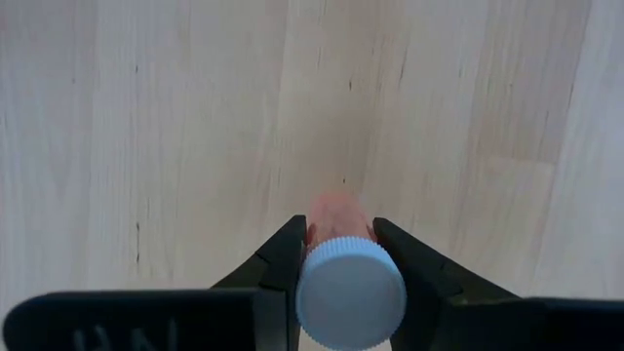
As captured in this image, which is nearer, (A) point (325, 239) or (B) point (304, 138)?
(A) point (325, 239)

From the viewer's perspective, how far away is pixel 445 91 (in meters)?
0.15

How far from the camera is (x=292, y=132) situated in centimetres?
15.6

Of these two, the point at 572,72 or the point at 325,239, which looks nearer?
the point at 325,239

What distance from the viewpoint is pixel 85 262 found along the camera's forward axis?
0.17 meters

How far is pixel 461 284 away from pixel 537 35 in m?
0.14

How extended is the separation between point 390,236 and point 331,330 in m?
0.03

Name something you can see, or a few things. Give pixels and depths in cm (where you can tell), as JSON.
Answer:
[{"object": "pink bottle", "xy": [337, 216]}, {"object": "white cap", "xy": [350, 298], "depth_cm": 7.0}, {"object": "table", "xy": [146, 127], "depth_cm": 15.8}]

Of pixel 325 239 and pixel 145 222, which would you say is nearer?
pixel 325 239

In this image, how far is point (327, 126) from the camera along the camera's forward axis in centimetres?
15.5

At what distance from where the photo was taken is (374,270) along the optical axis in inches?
2.75

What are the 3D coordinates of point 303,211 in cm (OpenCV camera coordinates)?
(-0.6, 1.7, 16.0)

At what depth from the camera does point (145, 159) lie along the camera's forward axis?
16.0 centimetres

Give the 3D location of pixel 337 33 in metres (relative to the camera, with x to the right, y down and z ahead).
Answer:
(0.011, -0.069, 0.150)

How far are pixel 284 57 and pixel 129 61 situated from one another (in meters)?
0.08

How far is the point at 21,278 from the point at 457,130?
242mm

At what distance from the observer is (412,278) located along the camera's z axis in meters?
0.07

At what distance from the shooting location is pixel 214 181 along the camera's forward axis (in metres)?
0.16
